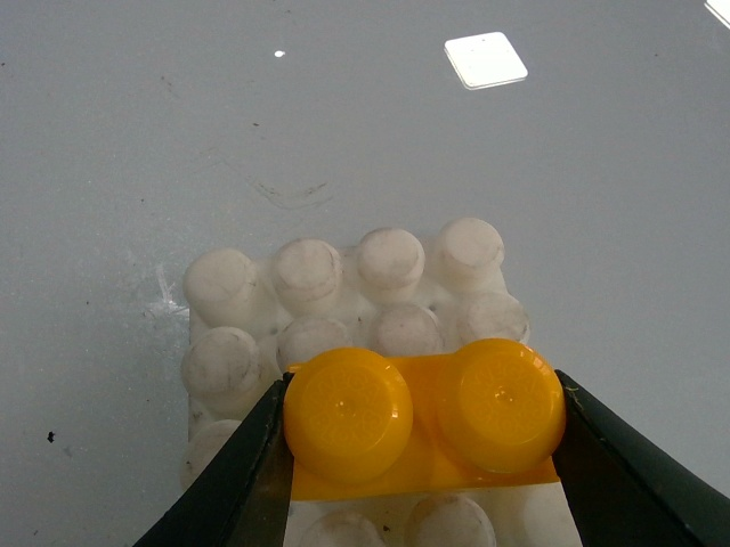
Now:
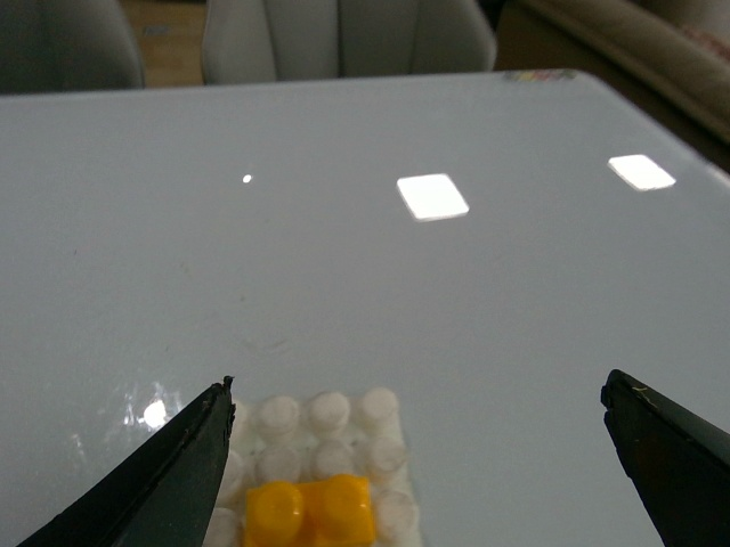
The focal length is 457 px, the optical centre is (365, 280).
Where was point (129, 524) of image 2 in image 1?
on the gripper
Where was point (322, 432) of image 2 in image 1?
[382, 292]
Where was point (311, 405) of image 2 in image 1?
[361, 250]
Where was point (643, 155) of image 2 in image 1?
out of view
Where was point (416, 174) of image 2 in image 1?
out of view
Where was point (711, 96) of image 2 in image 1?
out of view
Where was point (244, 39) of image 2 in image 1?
out of view
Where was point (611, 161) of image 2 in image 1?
out of view
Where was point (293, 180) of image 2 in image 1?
out of view
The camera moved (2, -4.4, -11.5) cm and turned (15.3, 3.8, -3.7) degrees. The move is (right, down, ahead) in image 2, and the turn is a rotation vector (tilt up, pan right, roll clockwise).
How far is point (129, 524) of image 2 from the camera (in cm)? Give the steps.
Match in image 1: it moves with the camera, so can't triangulate
Depth ~ 6.3 cm
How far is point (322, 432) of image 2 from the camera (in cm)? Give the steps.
Match in image 1: (382, 292)
Lens distortion: small
With the camera's turn undone = (382, 292) rotated by (-15.3, -3.8, 3.7) degrees = (347, 418)
Shift in x = 347 - 322 = 25 px
Pixels from centre = 347 - 365 = -18 px
Depth = (focal length * move right - pixels from centre * move ahead) / shift = (457 * 2 - (-18) * (-11.5)) / 25 = (914 - 207) / 25 = 707 / 25 = 28.3 cm
